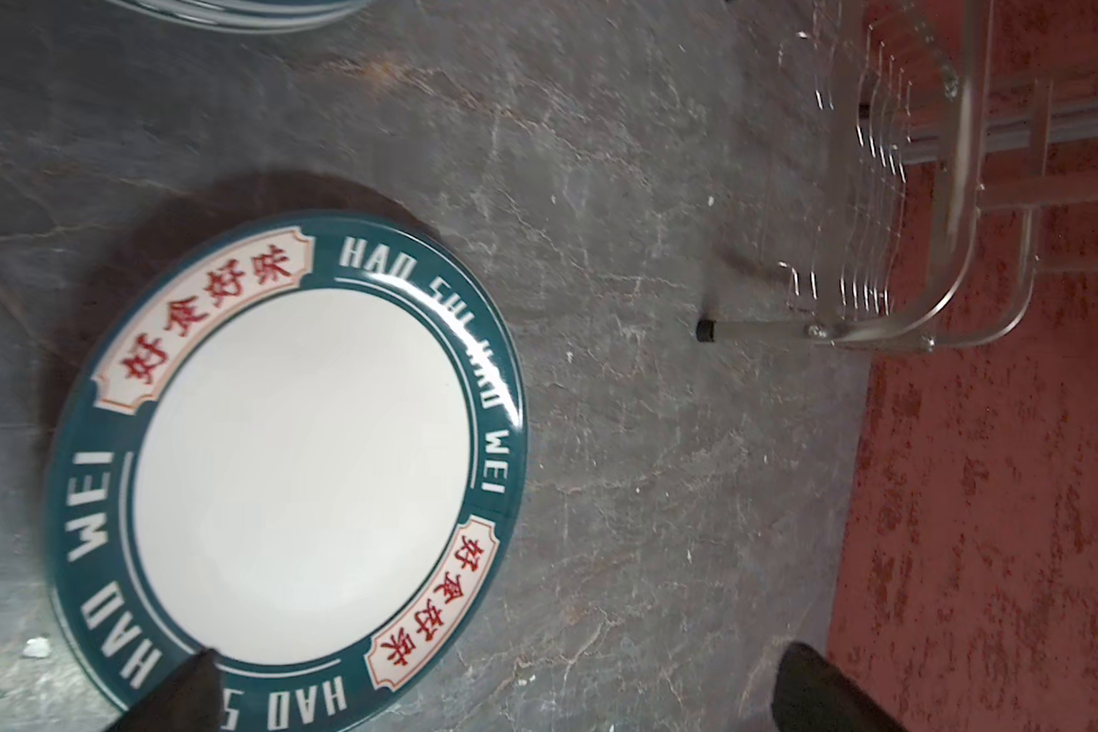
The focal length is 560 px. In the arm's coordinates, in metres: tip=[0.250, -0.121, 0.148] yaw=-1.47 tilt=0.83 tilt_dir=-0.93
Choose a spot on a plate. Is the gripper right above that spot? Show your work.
Plate: pixel (286, 475)
Where the gripper would land: (237, 496)
Gap right in the image ≈ 0.016 m
Gap up in the image ≈ 0.003 m
Image right, in the arm's axes = (cos(yaw), sin(yaw)) = (cos(-1.47), sin(-1.47)) = (0.101, -0.995)
Image up, in the arm's axes = (-sin(yaw), cos(yaw)) = (0.995, 0.101)
Move = gap right × image right + gap up × image up = 0.016 × (0.101, -0.995) + 0.003 × (0.995, 0.101) = (0.005, -0.016) m
Goal = tip + move = (0.250, -0.121) + (0.005, -0.016) = (0.255, -0.137) m
Length of the move = √(0.005² + (-0.016)²) = 0.017 m
Lined up (within 0.02 m)? 0.017 < 0.02, so yes
